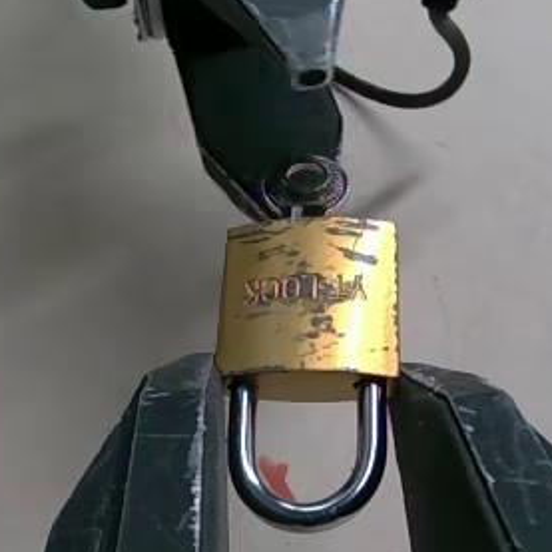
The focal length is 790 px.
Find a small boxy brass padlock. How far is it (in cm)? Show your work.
Pixel: (309, 319)
Edge pixels: (304, 218), (311, 527)
Size in pixels = √((311 − 304)² + (527 − 218)²) = 309 px
Physical size ≈ 4.3 cm
Distance = focal length × physical size / size in pixels = 790 × 4.3 / 309 = 11.0 cm
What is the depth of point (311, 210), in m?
0.129
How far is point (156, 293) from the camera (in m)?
0.217
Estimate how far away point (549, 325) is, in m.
0.267
